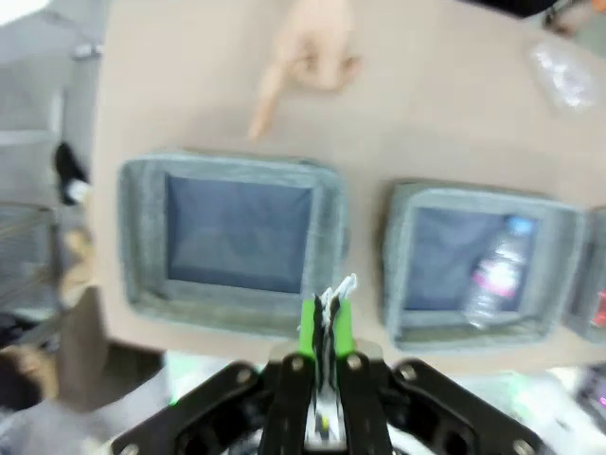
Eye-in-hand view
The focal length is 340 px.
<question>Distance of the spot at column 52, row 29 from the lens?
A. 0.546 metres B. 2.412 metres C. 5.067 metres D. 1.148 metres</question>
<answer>D. 1.148 metres</answer>
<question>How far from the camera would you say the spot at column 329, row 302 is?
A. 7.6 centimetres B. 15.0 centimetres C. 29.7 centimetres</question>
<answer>B. 15.0 centimetres</answer>
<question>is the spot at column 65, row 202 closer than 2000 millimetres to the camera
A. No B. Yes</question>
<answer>B. Yes</answer>
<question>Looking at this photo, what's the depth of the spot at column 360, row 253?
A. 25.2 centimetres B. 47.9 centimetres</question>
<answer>B. 47.9 centimetres</answer>
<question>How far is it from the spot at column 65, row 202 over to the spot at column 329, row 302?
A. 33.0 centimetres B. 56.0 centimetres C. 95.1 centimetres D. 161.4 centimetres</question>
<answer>D. 161.4 centimetres</answer>
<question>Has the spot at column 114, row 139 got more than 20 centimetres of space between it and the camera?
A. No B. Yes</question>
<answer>B. Yes</answer>
